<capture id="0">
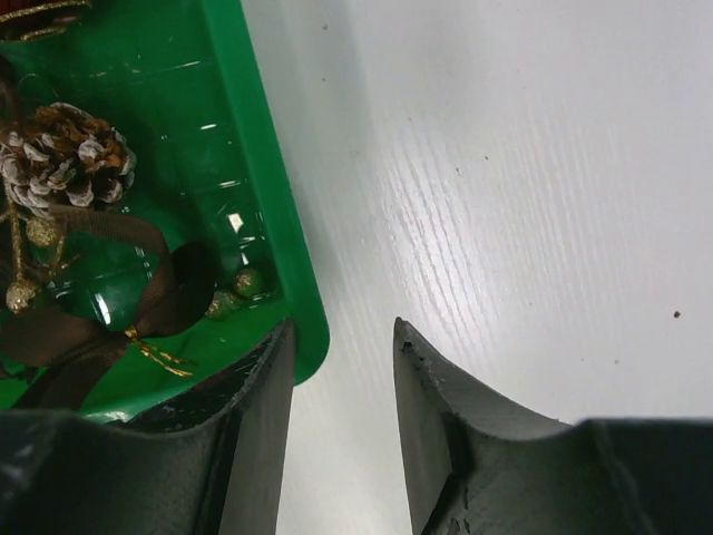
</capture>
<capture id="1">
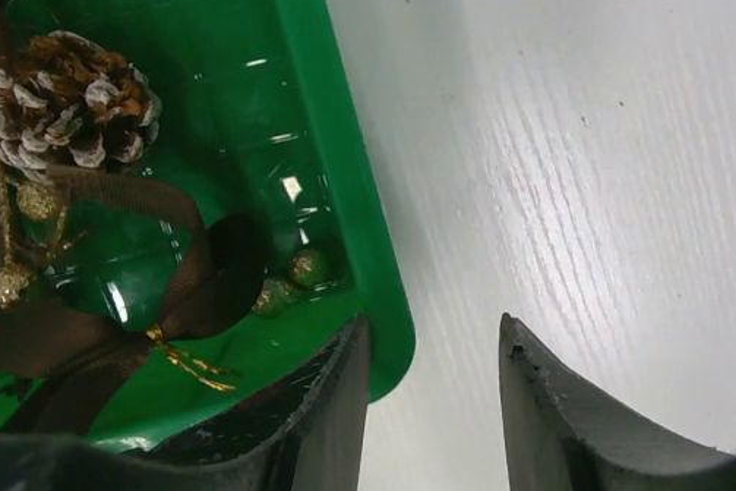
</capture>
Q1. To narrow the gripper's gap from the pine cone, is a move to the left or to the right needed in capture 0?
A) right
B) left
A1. B)

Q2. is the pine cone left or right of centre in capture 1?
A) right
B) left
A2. B)

